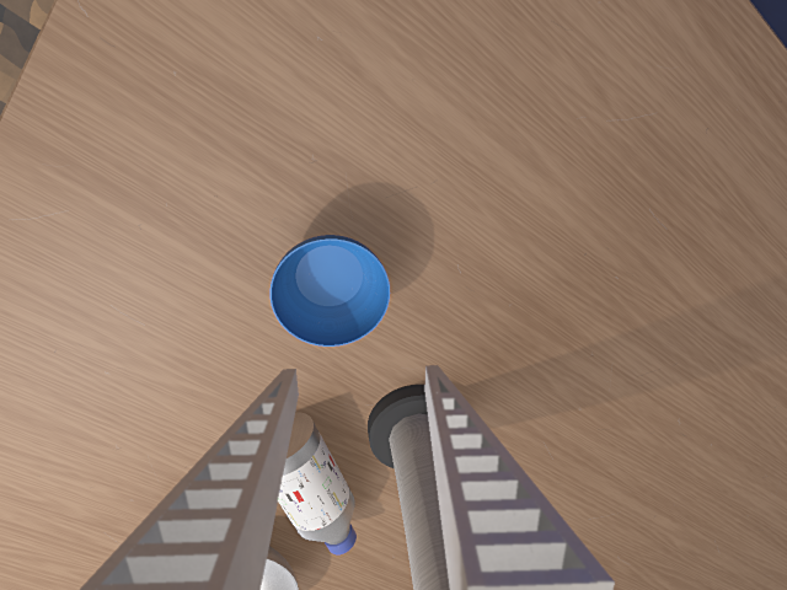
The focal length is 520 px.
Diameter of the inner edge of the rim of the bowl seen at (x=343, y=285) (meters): 0.085
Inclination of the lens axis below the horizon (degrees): 63
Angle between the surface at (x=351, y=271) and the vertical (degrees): 90
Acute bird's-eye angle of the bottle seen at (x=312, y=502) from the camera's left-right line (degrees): 71
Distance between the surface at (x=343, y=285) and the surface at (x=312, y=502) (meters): 0.190
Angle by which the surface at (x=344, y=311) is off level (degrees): 46
